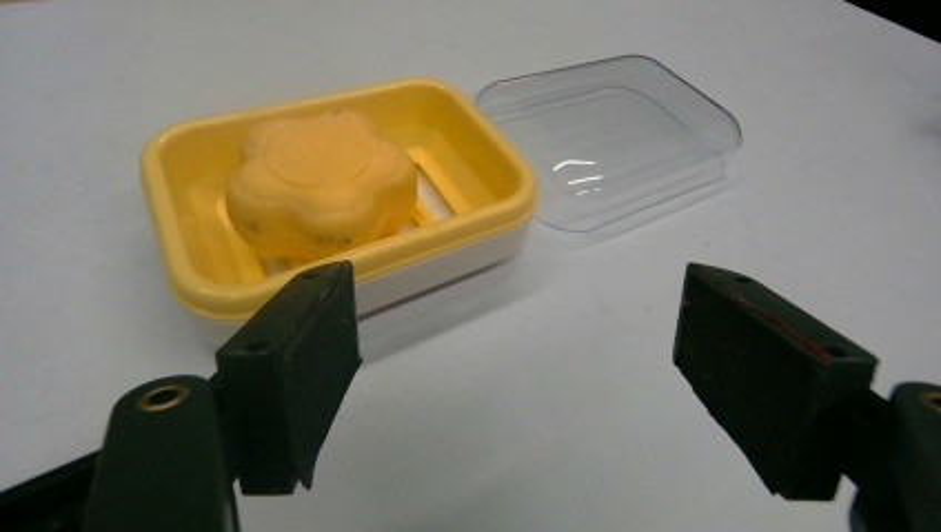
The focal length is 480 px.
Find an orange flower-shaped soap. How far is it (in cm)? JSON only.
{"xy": [320, 187], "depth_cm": 15.3}
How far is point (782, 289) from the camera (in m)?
0.214
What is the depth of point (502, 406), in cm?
16.3
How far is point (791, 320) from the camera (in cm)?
7.3
